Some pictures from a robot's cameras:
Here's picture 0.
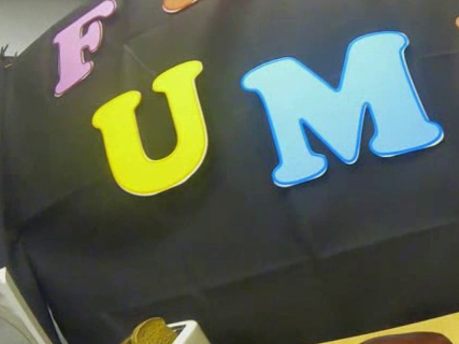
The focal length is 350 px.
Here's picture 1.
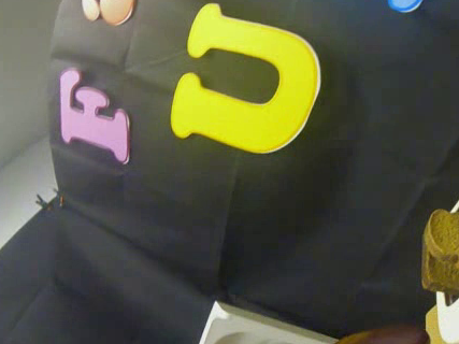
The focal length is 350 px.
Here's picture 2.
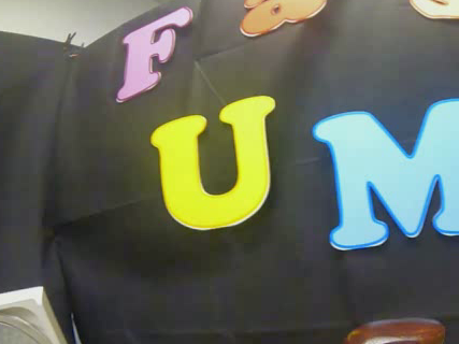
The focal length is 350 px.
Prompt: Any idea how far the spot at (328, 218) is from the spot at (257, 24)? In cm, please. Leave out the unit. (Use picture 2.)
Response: 59.8

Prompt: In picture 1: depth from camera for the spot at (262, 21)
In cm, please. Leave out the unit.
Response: 58.8

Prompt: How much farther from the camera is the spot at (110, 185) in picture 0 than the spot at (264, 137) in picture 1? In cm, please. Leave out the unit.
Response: 18.1

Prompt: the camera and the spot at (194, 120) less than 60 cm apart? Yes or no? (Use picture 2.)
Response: No

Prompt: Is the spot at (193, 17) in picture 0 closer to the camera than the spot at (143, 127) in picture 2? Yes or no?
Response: Yes

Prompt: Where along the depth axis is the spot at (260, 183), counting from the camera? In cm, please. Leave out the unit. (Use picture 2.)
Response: 73.3

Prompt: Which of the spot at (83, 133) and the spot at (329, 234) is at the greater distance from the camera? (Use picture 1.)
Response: spot at (83, 133)

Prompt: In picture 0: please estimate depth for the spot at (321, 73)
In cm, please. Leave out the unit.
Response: 66.2

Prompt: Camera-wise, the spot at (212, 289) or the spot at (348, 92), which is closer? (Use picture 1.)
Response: spot at (348, 92)

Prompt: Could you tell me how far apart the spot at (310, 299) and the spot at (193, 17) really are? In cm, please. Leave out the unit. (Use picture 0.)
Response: 81.3

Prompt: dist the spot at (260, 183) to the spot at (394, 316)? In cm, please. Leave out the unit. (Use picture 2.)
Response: 41.3

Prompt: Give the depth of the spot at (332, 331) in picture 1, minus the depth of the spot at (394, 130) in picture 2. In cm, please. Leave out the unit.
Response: 24.7

